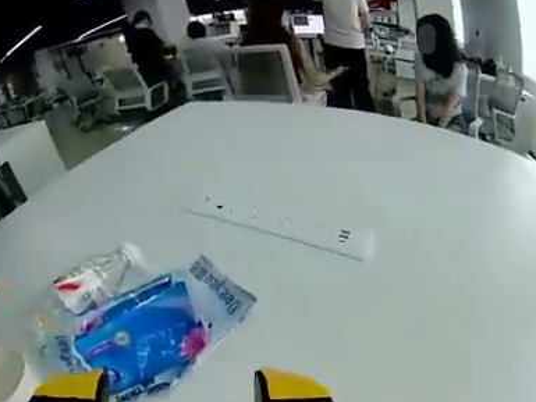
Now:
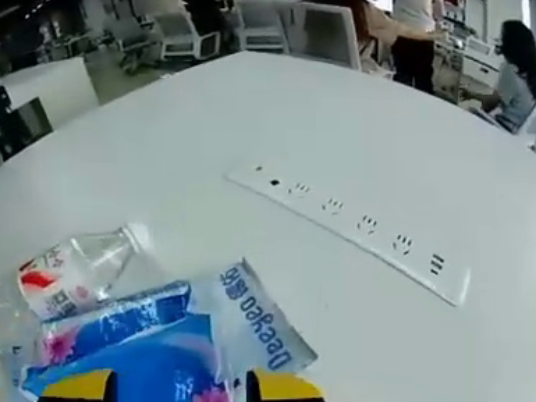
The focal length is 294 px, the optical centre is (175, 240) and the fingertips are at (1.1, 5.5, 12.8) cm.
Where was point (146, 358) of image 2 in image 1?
[149, 316]
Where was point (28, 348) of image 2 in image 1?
[68, 333]
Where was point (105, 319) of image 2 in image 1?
[118, 304]
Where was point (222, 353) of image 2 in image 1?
[198, 307]
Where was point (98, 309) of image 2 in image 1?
[111, 301]
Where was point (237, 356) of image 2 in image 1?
[207, 309]
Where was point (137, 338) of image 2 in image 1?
[142, 305]
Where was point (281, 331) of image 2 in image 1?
[232, 290]
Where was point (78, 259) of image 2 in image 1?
[95, 271]
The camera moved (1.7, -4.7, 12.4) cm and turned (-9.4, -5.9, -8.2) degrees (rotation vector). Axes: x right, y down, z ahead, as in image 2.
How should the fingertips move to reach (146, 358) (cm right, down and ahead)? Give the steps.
Same point in image 1: (149, 316)
Lens distortion: small
Without the rotation = (149, 316) rotated by (9.4, 5.9, 8.2) degrees = (173, 264)
Disparity in y = 264 − 358 = -94 px
Pixels from centre = 264 − 240 = 24 px
Depth = (focal length × move down − pixels from centre × move ahead) / disparity = (294 × (-4.7) − 24 × 12.4) / (-94) = (-1381.8 − 297.6) / (-94) = -1679.4 / (-94) = 17.9 cm
Right of the camera ≈ -1.8 cm
Down from the camera ≈ 7.6 cm
From the fingertips = (right, down, depth) − fingertips = (-1.8, 7.6, 17.9) − (1.1, 5.5, 12.8) = (-2.9, 2.1, 5.1) cm
Between the fingers? no
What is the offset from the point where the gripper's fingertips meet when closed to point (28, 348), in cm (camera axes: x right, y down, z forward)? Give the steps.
Same point in image 1: (68, 333)
Lens distortion: significant, but it mostly cancels in the depth
Without the rotation = (68, 333) rotated by (9.4, 5.9, 8.2) degrees = (96, 267)
Disparity in y = 267 − 348 = -81 px
Pixels from centre = 267 − 240 = 27 px
Depth = (focal length × move down − pixels from centre × move ahead) / disparity = (294 × (-4.7) − 27 × 12.4) / (-81) = (-1381.8 − 334.8) / (-81) = -1716.6 / (-81) = 21.2 cm
Right of the camera ≈ -12.3 cm
Down from the camera ≈ 9.1 cm
From the fingertips = (right, down, depth) − fingertips = (-12.3, 9.1, 21.2) − (1.1, 5.5, 12.8) = (-13.4, 3.6, 8.4) cm
Between the fingers? no
